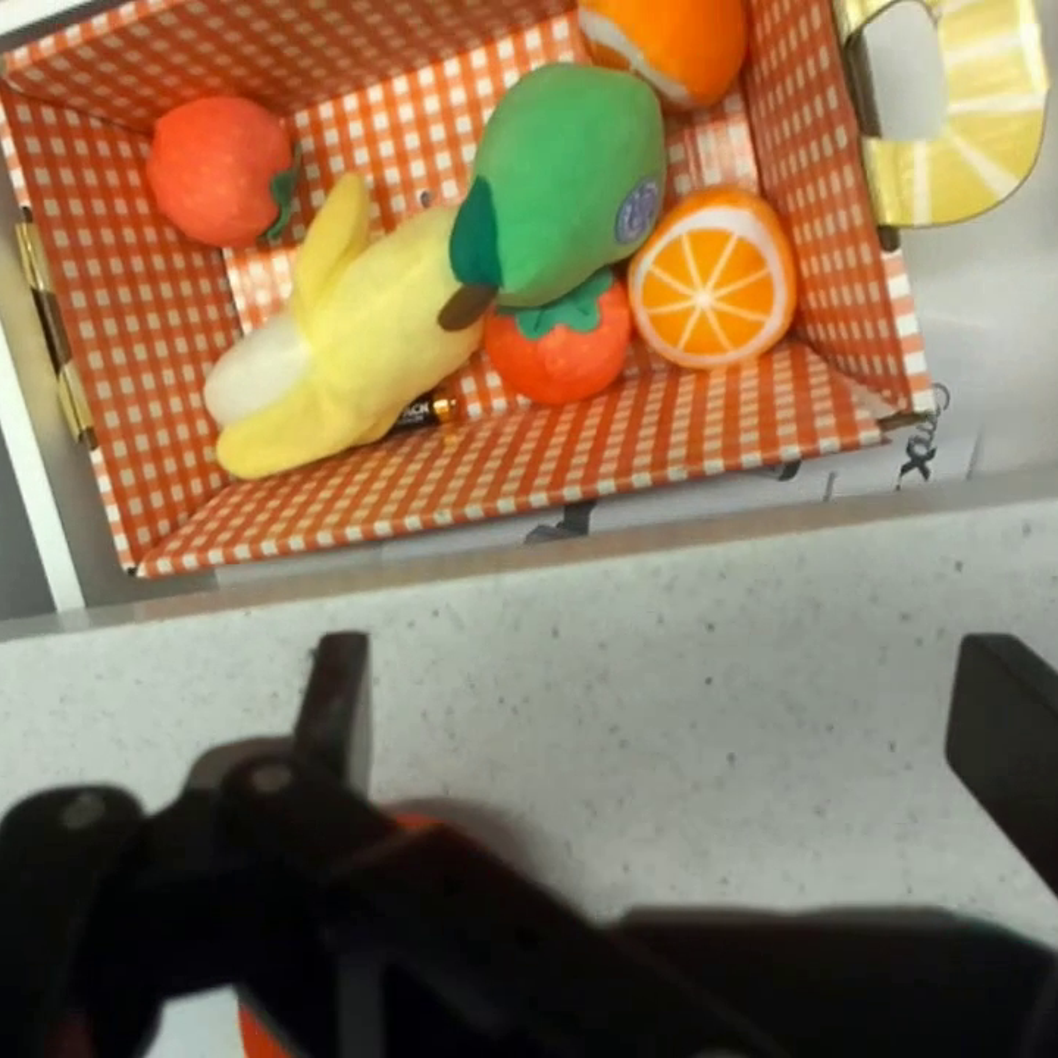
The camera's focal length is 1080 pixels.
After rotating the image a quarter turn to the right, would the banana sit above or below the green fruit at (567, 178)? above
A person facing toward the camera: which side of the banana is the green fruit at (567, 178) on for them, left or right? left
If the photo were rotated 360 degrees, which side would the red-checkered box at (121, 369) end up on, right or left? left
If the robot grabbed at the view's centre and missed the red-checkered box at (121, 369), which way should the next attempt move, left or right? left
